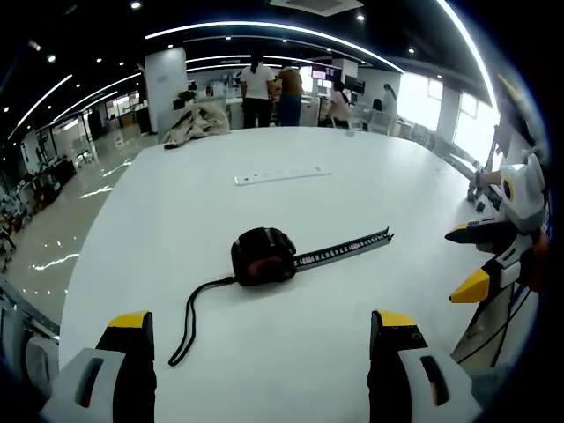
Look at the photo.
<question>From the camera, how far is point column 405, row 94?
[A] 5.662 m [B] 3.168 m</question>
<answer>[B]</answer>
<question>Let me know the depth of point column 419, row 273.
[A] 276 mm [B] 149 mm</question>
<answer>[A]</answer>
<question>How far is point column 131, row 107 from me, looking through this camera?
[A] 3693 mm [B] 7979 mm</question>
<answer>[A]</answer>
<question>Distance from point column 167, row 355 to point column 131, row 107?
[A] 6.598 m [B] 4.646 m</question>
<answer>[A]</answer>
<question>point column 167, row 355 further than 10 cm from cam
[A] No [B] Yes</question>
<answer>[B]</answer>
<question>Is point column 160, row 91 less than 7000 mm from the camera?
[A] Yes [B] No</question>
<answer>[A]</answer>
